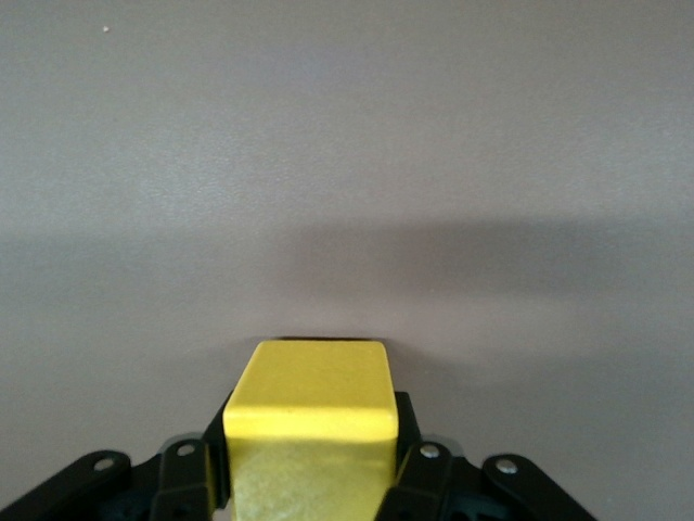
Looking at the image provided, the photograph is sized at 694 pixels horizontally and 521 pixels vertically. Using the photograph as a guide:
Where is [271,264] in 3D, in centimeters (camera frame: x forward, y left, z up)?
(16.9, 3.1, -0.1)

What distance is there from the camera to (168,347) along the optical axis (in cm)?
17.6

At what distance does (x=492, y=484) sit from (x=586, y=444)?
91mm

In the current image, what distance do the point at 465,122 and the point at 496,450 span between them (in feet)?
0.431

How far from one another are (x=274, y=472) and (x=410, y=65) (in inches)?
5.76

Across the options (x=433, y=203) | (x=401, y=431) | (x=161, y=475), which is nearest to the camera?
(x=161, y=475)

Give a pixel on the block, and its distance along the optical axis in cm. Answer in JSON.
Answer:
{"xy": [312, 407], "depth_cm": 12.1}

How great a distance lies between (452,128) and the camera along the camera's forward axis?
158 mm

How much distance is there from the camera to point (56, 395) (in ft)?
0.597

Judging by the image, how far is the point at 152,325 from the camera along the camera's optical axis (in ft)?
0.575

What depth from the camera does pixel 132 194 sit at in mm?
170

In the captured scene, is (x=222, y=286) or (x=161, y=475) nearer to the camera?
(x=161, y=475)

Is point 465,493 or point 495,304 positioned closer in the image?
point 465,493

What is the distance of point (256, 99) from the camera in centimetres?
16.2

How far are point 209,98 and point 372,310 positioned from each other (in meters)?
0.105

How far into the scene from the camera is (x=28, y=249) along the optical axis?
0.176 metres

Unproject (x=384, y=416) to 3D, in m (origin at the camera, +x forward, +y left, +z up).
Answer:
(0.119, -0.010, -0.044)

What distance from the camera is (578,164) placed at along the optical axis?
15.6 centimetres
